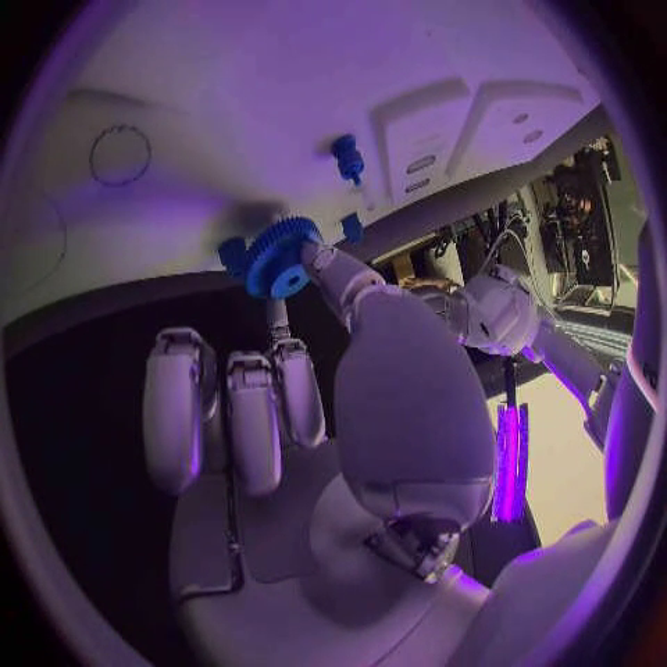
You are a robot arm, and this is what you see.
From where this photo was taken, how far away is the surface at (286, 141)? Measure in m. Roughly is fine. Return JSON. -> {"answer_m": 0.07}
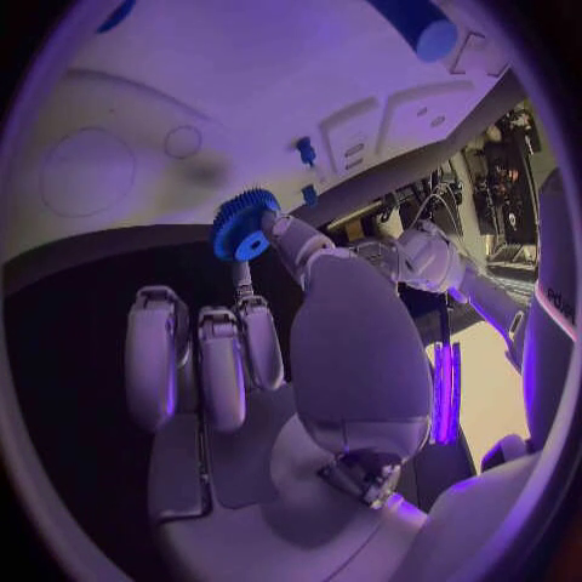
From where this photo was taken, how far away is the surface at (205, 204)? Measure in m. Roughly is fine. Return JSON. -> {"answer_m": 0.16}
